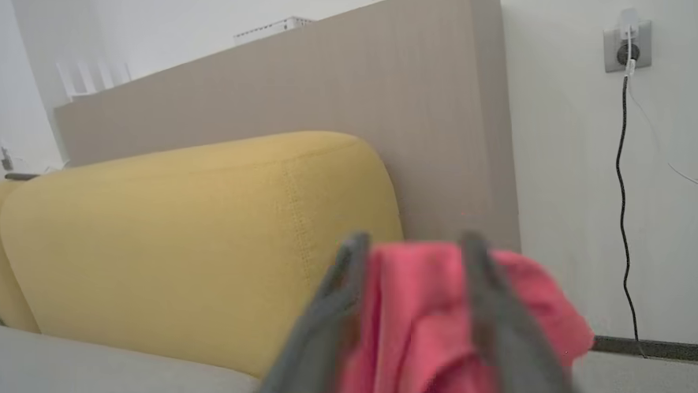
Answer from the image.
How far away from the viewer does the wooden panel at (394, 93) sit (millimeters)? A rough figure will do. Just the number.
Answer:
753
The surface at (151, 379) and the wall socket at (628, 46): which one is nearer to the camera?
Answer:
surface at (151, 379)
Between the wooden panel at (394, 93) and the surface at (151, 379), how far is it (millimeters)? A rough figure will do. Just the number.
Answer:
633
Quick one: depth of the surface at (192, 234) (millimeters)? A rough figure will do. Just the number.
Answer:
668
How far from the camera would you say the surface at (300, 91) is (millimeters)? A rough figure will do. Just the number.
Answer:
873
